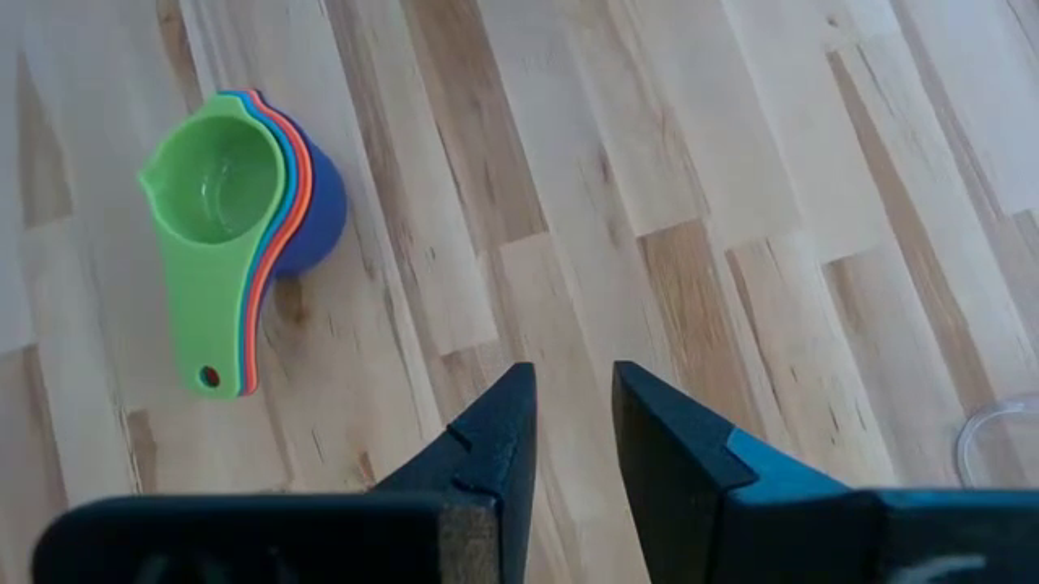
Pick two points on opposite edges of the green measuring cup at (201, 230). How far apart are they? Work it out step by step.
Actual size ≈ 12.3 cm
Edges: (175, 353), (231, 96)
Apparent size = √((231 − 175)² + (353 − 96)²) = 263 px
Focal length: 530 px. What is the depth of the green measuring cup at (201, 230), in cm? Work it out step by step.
Distance = focal length × actual size / apparent size = 530 × 12.3 / 263 = 24.8 cm
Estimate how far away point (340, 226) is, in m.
0.288
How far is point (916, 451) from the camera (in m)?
0.272
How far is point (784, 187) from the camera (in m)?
0.289
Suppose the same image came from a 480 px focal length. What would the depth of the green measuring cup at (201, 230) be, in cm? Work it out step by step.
Distance = focal length × actual size / apparent size = 480 × 12.3 / 263 = 22.4 cm
